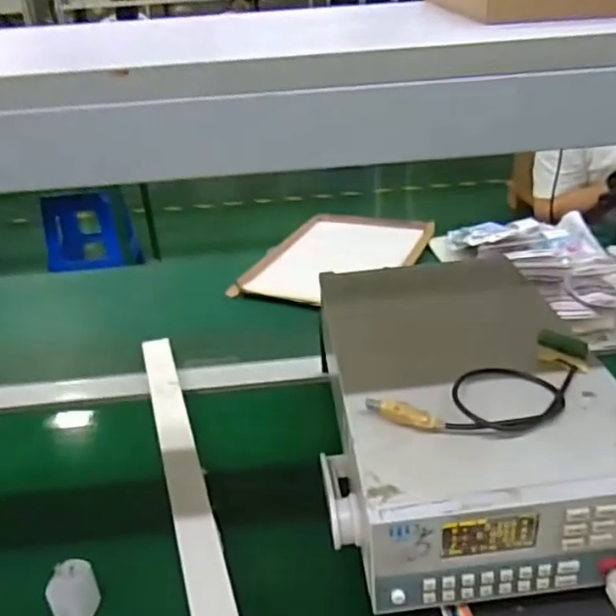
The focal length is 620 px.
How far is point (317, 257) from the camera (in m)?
1.19
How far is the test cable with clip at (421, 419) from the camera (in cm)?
47.3
